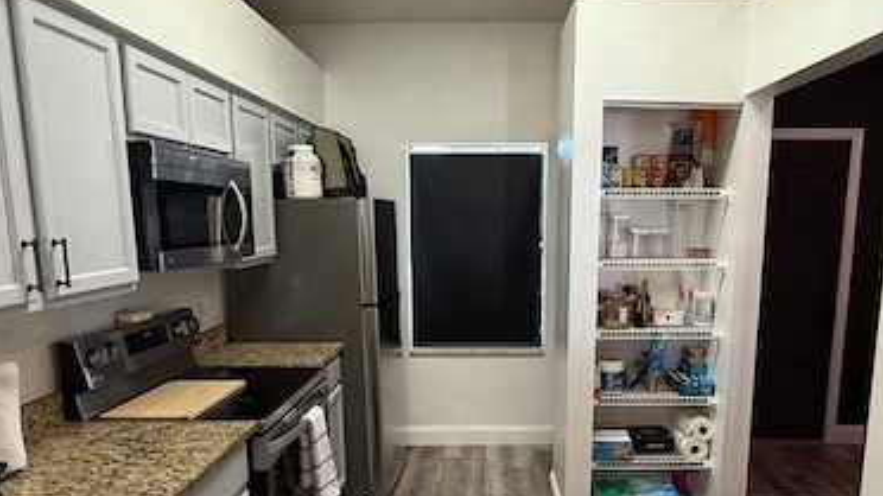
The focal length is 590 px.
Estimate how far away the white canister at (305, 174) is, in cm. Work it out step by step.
Edge pixels: (303, 143), (303, 198)
Actual size: about 28.9 cm
Apparent size = 198 - 143 = 55 px
Distance from the camera = focal length * actual size / apparent size = 590 * 28.9 / 55 = 310.0 cm
